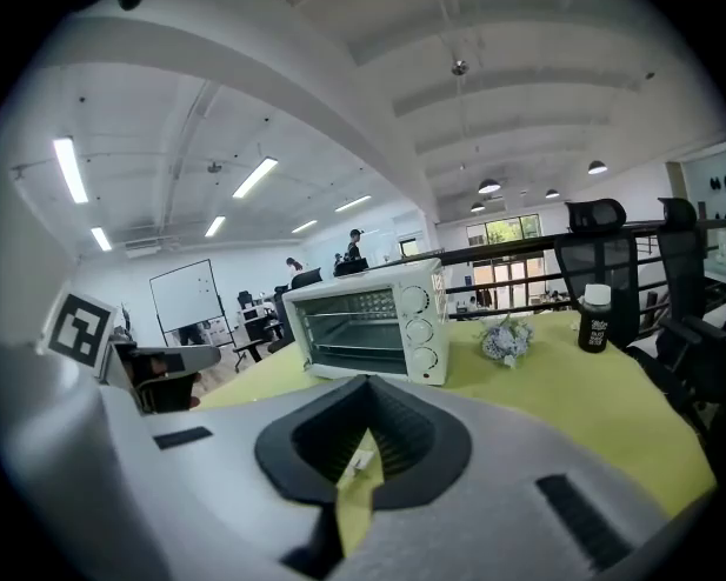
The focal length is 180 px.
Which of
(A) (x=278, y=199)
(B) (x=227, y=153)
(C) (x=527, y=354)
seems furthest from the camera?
(A) (x=278, y=199)

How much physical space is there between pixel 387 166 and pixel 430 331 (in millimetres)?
2258

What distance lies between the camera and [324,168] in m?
3.57

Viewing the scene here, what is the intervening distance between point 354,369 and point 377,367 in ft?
0.21

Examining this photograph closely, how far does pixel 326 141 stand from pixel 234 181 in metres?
2.11

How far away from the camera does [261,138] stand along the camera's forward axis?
2.23 metres

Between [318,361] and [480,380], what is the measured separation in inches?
18.35

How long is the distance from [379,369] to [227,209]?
17.690ft

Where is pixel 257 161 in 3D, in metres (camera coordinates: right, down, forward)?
(-2.065, -2.490, 2.721)

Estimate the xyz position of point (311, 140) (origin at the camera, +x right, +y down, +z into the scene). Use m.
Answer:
(-0.968, -2.758, 2.645)

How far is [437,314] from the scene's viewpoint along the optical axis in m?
0.32

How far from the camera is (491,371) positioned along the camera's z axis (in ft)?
1.15

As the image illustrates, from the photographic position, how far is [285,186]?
3.78 meters

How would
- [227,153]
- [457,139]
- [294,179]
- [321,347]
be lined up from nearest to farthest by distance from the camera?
1. [321,347]
2. [227,153]
3. [457,139]
4. [294,179]

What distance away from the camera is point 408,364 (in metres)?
0.37

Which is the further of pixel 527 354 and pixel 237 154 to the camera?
pixel 237 154

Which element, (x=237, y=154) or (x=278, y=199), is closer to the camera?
(x=237, y=154)

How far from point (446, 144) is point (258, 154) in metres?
3.82

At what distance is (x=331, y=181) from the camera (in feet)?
13.62

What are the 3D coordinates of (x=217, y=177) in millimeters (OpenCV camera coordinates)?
(-2931, -2264, 2627)

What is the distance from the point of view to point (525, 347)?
34.5cm

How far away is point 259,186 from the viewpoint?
342.4 centimetres
